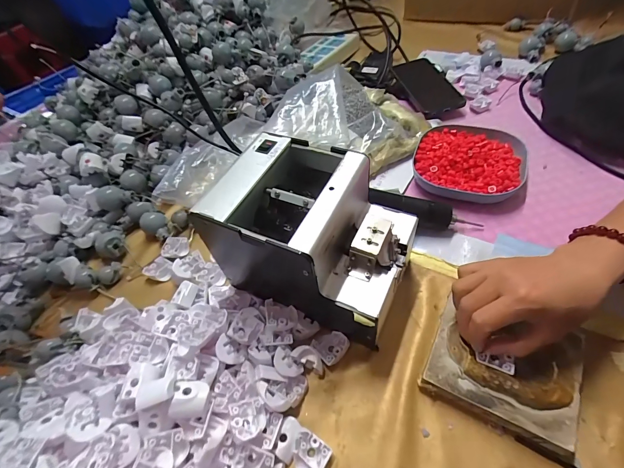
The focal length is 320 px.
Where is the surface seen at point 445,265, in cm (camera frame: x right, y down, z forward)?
(15.8, 3.7, 38.2)

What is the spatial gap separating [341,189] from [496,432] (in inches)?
9.83

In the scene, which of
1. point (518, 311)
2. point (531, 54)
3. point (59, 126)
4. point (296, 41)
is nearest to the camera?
point (518, 311)

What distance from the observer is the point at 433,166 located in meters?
0.446

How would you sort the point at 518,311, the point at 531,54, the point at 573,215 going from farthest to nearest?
the point at 531,54 → the point at 573,215 → the point at 518,311

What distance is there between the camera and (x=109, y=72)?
24.41 inches

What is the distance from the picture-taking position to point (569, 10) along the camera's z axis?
2.356ft

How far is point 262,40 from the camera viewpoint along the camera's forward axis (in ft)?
2.449

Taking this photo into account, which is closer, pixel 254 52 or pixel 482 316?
pixel 482 316

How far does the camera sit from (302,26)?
2.868 feet

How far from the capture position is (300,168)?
34.7cm

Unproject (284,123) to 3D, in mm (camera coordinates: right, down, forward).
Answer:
(-37, -146, 425)

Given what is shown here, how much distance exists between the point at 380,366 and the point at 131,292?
33.3cm

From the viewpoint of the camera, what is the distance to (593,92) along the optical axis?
0.471 meters

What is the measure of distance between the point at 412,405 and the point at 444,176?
0.954 feet

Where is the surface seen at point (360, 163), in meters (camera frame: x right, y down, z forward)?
(0.045, -0.065, 0.300)

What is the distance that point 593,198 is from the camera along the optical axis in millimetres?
433

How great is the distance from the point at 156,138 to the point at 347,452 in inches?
22.61

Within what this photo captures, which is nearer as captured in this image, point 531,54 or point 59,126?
point 59,126

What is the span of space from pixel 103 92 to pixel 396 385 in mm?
737

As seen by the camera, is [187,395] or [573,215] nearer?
[187,395]

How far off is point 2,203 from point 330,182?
0.528 metres

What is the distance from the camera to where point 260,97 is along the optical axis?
0.629 meters
